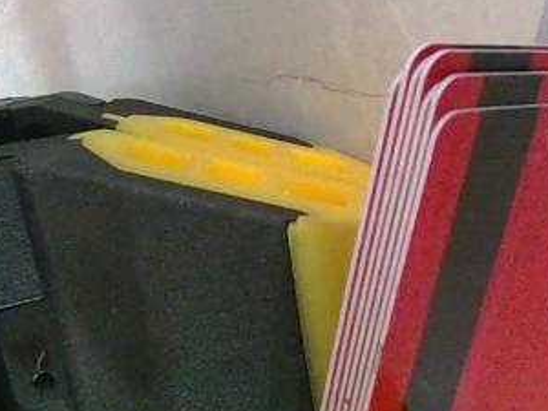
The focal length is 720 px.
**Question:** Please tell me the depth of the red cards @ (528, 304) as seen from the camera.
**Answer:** 0.090 m from the camera.

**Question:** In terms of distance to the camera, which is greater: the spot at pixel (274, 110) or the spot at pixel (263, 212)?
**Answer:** That's the spot at pixel (274, 110).

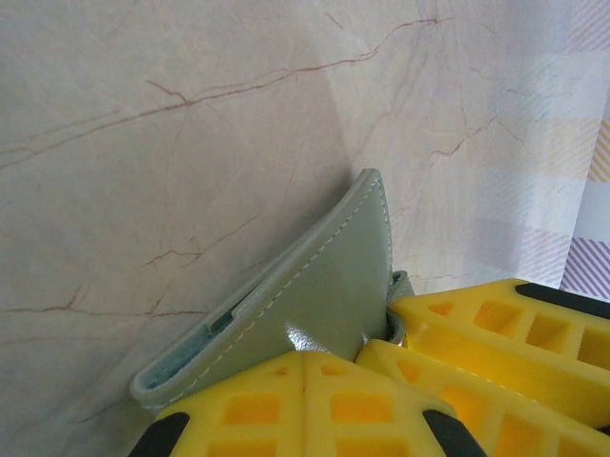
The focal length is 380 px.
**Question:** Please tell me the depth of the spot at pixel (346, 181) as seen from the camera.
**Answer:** 0.106 m from the camera.

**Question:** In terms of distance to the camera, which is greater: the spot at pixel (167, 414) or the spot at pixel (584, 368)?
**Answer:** That's the spot at pixel (584, 368).

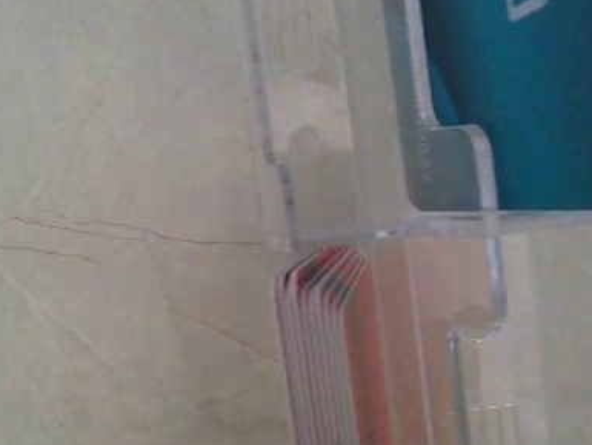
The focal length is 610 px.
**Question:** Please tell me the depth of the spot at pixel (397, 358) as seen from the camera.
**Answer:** 0.127 m from the camera.

